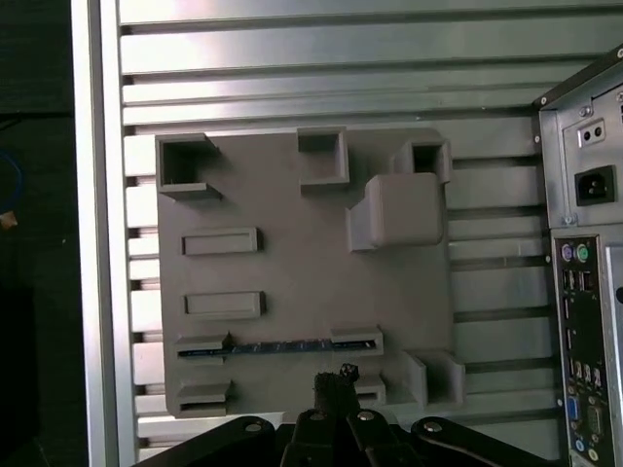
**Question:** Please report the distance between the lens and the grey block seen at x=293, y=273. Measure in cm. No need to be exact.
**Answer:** It's roughly 29 centimeters from the lens.

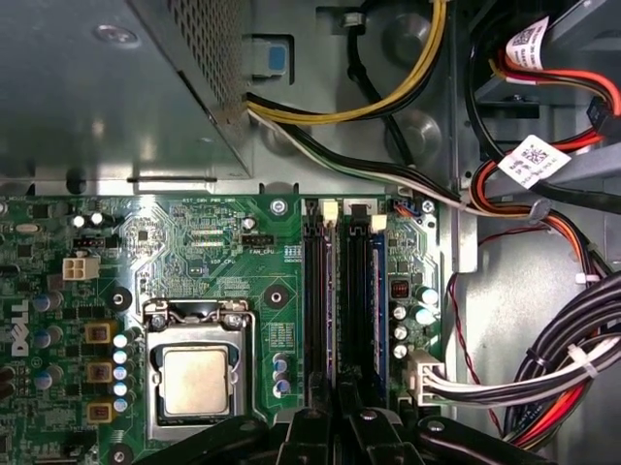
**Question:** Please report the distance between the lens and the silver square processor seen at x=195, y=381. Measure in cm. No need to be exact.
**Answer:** It's roughly 18 centimeters from the lens.

